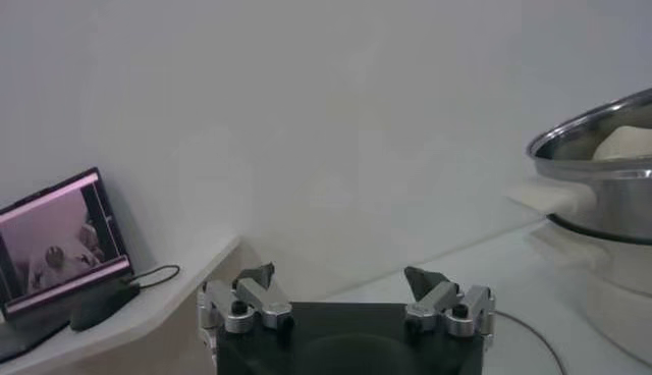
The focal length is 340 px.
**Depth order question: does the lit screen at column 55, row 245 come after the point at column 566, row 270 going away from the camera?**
Yes.

